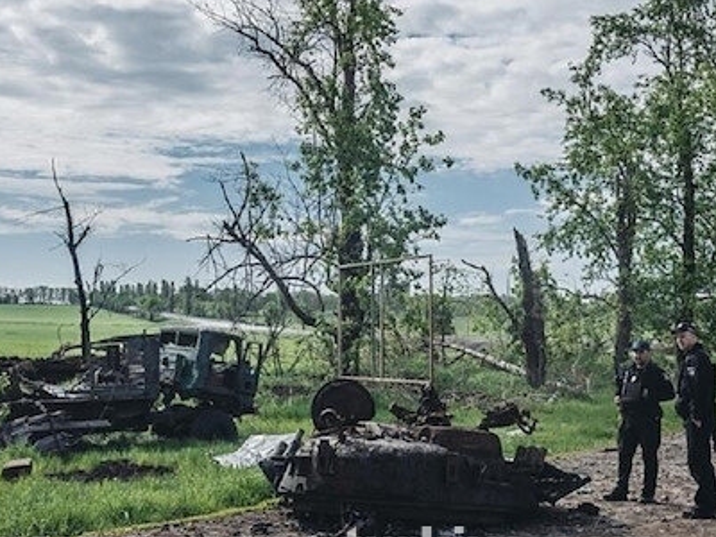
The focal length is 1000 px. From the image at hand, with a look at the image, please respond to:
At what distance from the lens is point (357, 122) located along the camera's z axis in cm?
2900

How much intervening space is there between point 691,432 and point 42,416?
11.2m

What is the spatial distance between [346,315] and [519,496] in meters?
17.8

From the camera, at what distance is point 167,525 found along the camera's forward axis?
1090 cm

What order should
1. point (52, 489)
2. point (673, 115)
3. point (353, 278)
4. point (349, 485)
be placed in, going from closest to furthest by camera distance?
point (349, 485) → point (52, 489) → point (353, 278) → point (673, 115)

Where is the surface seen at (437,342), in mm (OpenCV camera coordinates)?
(2646, 2471, 33524)

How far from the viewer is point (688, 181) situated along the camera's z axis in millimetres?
33362

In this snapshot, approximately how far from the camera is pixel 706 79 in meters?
33.8

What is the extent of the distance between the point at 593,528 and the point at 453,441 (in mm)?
1680

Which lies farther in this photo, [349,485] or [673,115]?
[673,115]

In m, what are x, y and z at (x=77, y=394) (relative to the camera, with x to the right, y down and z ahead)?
(-5.13, 2.31, 18.24)

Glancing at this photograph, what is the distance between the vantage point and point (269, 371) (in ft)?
118

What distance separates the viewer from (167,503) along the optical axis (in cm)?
1158

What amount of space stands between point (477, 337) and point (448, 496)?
26689mm

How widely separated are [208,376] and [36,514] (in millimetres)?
8386

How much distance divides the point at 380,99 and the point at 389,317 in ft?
21.0

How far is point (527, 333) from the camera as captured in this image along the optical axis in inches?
1218

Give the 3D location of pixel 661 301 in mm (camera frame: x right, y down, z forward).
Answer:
(9583, 1043, 32020)

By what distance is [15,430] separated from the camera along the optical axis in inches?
695

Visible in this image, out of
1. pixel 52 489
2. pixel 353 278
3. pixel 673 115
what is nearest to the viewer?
pixel 52 489

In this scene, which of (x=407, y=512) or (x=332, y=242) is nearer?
(x=407, y=512)

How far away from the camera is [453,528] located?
10486mm

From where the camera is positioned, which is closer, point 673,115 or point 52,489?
point 52,489
